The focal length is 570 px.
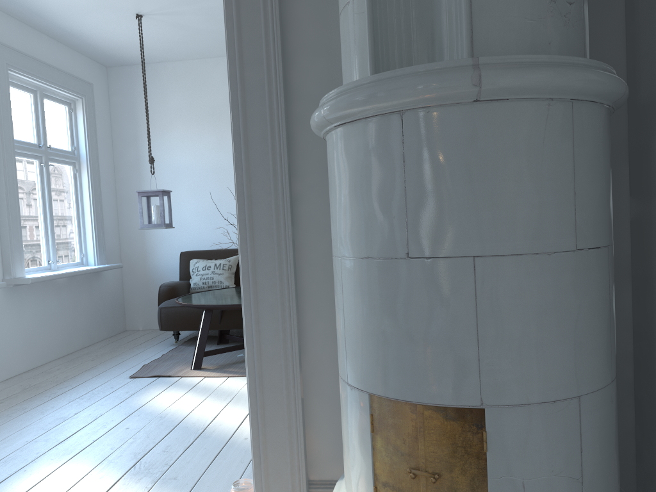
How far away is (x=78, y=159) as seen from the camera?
17.8 ft

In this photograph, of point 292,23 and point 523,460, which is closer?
point 523,460

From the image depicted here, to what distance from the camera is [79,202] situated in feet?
17.8

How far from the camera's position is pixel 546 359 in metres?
1.18

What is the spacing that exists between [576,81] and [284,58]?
980mm

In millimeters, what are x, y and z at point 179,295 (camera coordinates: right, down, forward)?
(-1395, 363, 5344)

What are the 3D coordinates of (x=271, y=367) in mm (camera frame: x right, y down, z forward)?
(-183, 358, 1833)

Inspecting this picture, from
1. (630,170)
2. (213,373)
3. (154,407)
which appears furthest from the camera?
(213,373)

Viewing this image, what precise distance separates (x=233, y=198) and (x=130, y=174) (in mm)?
1154

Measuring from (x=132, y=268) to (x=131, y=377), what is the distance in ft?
7.41

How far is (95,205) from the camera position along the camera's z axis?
5531 millimetres

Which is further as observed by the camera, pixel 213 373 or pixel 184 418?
pixel 213 373

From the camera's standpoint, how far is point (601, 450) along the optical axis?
4.13 ft

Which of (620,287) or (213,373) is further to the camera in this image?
(213,373)

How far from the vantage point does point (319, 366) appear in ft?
6.13

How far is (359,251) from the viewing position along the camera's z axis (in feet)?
4.31

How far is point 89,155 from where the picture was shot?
5.47 m

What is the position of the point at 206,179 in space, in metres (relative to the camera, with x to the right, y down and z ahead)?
(-1.27, -0.80, 5.95)

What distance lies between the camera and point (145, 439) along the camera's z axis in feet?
9.39

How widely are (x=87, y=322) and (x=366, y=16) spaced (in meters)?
4.87

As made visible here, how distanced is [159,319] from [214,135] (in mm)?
2016

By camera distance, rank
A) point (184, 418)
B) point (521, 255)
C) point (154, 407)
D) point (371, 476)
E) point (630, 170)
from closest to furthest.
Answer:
point (521, 255), point (371, 476), point (630, 170), point (184, 418), point (154, 407)

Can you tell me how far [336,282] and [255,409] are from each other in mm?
640
